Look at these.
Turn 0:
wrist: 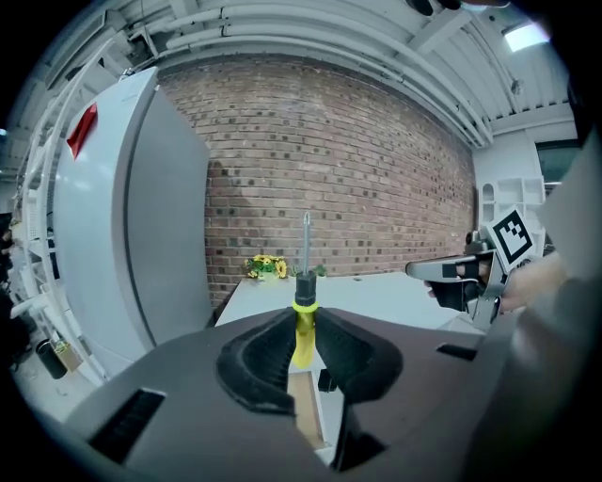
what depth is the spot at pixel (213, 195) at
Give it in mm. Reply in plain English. Looks like 713 mm.
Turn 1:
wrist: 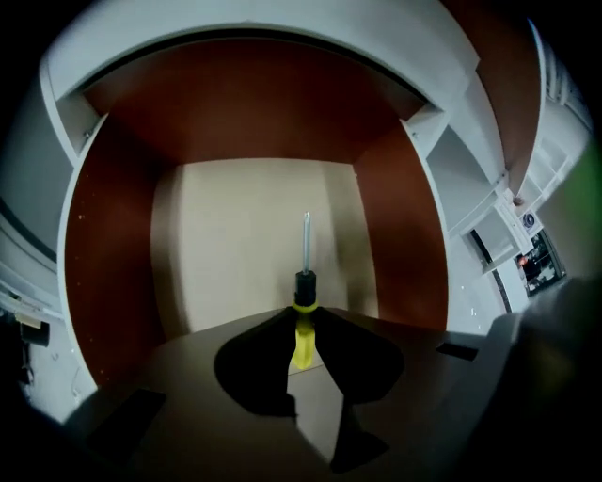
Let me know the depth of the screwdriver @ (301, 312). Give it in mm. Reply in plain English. I'd say 98 mm.
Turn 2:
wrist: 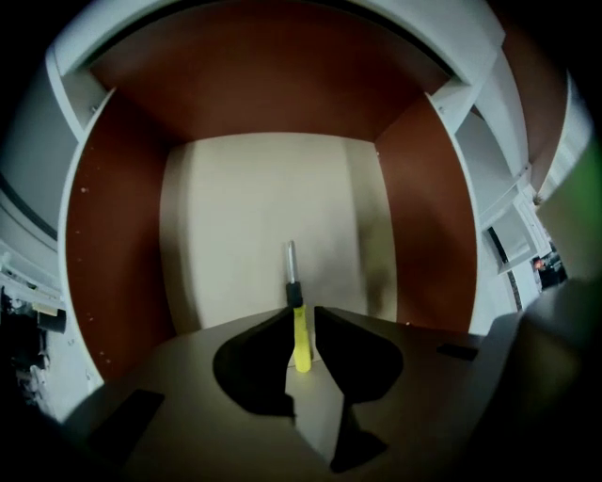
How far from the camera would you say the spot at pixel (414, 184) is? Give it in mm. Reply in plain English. 125 mm.
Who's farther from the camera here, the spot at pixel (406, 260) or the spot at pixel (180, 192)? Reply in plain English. That would be the spot at pixel (406, 260).
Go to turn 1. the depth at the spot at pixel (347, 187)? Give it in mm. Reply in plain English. Depth: 191 mm.
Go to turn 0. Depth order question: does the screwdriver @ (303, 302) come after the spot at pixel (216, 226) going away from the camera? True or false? false
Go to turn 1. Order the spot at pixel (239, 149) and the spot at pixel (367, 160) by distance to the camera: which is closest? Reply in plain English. It looks like the spot at pixel (239, 149) is nearer.
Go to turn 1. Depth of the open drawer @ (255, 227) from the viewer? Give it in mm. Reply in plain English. About 149 mm.
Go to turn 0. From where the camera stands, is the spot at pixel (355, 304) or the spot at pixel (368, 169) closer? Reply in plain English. Should be the spot at pixel (355, 304).
